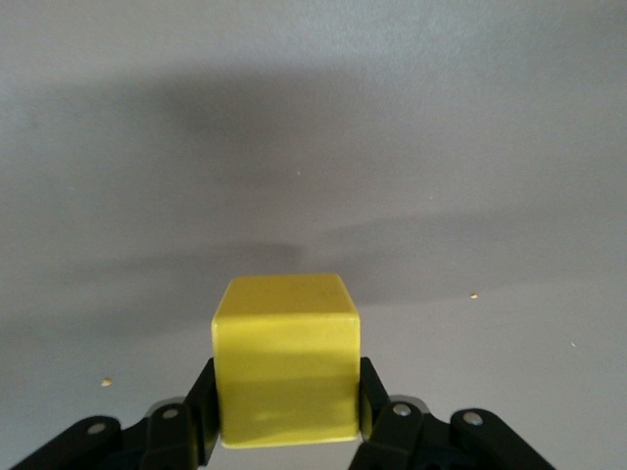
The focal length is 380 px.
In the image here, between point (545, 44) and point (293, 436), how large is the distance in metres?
0.20

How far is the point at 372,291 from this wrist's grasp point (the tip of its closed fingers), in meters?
0.09

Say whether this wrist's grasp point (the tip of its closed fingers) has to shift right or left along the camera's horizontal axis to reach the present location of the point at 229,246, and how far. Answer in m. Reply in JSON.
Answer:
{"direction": "left", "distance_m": 0.039}

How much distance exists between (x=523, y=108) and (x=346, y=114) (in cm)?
9.0

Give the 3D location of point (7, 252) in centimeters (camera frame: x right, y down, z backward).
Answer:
(-18.1, 0.9, -22.0)

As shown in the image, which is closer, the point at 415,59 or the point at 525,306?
the point at 415,59

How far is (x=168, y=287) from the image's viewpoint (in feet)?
0.76

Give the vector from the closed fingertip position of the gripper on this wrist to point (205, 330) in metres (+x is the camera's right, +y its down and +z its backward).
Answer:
(-0.060, 0.001, -0.080)

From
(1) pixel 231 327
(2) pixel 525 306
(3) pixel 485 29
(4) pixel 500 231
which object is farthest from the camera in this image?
(2) pixel 525 306

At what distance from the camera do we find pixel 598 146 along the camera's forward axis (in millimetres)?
199

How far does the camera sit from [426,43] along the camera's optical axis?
0.18 m

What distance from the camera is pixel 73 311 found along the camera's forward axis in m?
0.24

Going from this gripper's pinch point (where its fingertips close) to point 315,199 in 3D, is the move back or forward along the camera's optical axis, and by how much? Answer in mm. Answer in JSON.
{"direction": "forward", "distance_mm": 46}

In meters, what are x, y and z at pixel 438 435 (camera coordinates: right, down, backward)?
(0.035, 0.057, -0.108)

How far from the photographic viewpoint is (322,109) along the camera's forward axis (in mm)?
191

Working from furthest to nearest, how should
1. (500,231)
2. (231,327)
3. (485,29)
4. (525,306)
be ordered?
1. (525,306)
2. (500,231)
3. (485,29)
4. (231,327)

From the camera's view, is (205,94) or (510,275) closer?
(205,94)

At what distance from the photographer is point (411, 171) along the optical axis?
20.4 centimetres

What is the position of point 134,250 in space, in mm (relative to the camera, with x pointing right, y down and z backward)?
(-106, 8, -221)

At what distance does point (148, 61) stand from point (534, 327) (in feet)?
0.90

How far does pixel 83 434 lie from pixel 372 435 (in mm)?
78

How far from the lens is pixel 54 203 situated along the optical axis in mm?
209

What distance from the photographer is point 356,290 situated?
0.23m

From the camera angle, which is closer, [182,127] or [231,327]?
[231,327]

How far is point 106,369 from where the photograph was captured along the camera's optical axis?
256mm

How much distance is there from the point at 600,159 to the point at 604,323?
4.44 inches

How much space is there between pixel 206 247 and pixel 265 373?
0.374 ft
